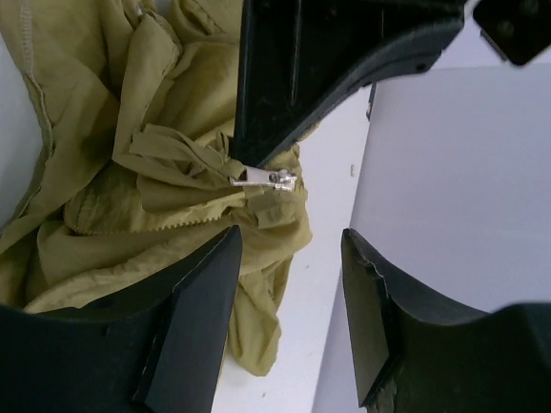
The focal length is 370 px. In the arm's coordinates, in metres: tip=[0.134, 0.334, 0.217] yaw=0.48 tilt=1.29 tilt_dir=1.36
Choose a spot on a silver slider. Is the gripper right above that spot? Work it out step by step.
Silver slider: at (282, 179)
Spot straight below the gripper: (5, 206)
Offset right in the picture: about 0.015 m
Offset up in the picture: about 0.020 m
Picture right, in the arm's axes = (cos(yaw), sin(yaw)) = (cos(0.48), sin(0.48)) = (0.887, 0.462)
Picture up, in the arm's axes = (-sin(yaw), cos(yaw)) = (-0.462, 0.887)
Move = offset right * picture right + offset up * picture up = 0.015 * (0.887, 0.462) + 0.020 * (-0.462, 0.887) = (0.004, 0.025) m
New position = tip + move = (0.134, 0.334) + (0.004, 0.025) = (0.138, 0.359) m
Distance to move = sqrt(0.004^2 + 0.025^2) = 0.025 m
Lined up (within 0.02 m)? 0.025 >= 0.02, so no
